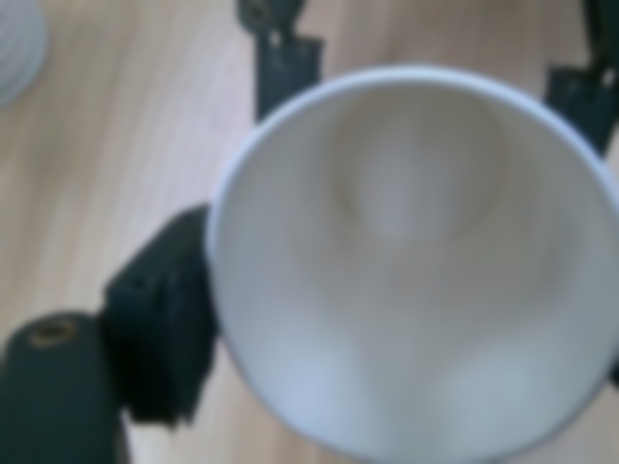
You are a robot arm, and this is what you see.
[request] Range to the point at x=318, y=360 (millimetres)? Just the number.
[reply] 91
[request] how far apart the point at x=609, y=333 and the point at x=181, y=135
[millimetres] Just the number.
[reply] 169
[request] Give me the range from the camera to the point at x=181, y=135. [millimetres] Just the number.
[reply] 194
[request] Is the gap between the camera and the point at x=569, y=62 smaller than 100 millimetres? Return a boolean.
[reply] false
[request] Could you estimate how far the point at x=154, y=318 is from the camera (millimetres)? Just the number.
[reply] 68
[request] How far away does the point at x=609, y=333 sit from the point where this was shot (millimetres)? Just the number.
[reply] 71
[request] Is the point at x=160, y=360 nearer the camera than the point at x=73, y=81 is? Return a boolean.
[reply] true
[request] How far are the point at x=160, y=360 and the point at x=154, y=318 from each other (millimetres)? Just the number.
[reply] 7
